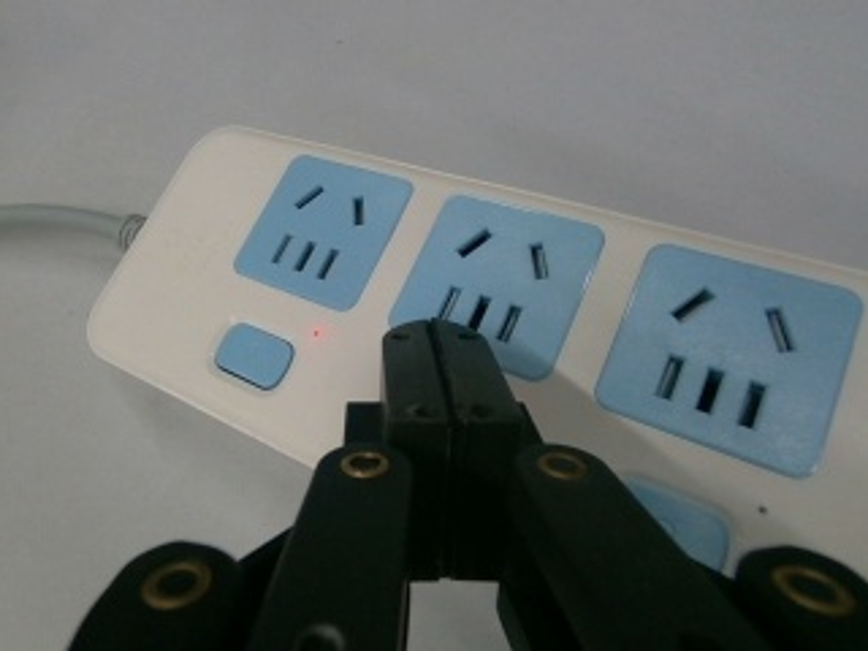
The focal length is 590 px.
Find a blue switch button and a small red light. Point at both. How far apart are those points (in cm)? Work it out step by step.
Blue switch button: pixel (259, 356), depth ≈ 12.7 cm
Small red light: pixel (316, 332), depth ≈ 12.5 cm
Gap in the image plane ≈ 1.3 cm
Depth gap = 12.7 − 12.5 = 0.2 cm
Total distance = √(gap in the image plane² + depth gap²) = √(1.3² + 0.2²) = 1.3 cm
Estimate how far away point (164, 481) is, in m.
0.155
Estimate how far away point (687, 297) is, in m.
0.105
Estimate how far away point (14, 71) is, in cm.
25.4
